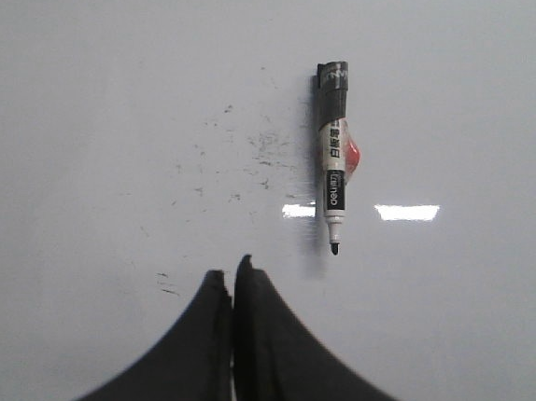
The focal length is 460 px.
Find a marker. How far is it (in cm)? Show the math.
Position in the image: (335, 140)
Edges: (333, 61), (343, 217)
Apparent size = √((343 − 333)² + (217 − 61)²) = 156 px
True size ≈ 11.1 cm
Distance = focal length × true size / apparent size = 460 × 11.1 / 156 = 32.7 cm
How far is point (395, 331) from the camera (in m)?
0.34
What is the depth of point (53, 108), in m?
0.35
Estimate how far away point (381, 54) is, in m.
0.35
